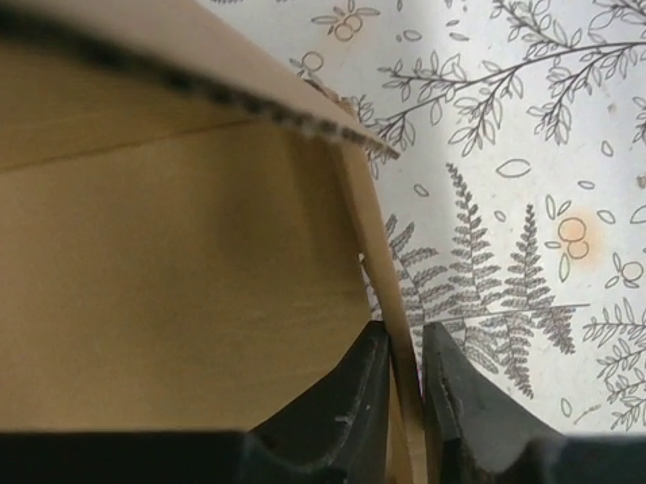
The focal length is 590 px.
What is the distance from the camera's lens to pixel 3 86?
6.37 inches

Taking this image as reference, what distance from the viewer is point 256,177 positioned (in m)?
0.168

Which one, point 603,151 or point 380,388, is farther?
point 603,151

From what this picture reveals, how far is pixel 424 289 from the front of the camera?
0.178m

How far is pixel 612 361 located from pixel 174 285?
13.7cm

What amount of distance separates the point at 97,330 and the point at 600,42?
17.2 centimetres

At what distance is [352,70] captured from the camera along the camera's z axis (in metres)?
0.175

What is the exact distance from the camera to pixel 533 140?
0.173 meters

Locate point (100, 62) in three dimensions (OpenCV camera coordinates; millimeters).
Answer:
(-56, -46, 159)

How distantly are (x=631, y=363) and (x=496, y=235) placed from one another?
0.062 metres

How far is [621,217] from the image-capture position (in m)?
0.173

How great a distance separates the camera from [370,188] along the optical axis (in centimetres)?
16.9

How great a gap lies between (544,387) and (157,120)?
0.459 ft

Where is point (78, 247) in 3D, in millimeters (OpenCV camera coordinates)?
(-67, 2, 172)

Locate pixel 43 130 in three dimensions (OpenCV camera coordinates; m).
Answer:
(-0.073, -0.029, 0.166)

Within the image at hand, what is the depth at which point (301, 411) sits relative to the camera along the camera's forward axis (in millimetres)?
84

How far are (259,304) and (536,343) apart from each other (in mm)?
87

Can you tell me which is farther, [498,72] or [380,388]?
[498,72]

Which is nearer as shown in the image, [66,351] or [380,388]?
[380,388]

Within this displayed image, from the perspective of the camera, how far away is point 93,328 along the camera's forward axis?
0.175 m

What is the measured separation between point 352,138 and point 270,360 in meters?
0.069
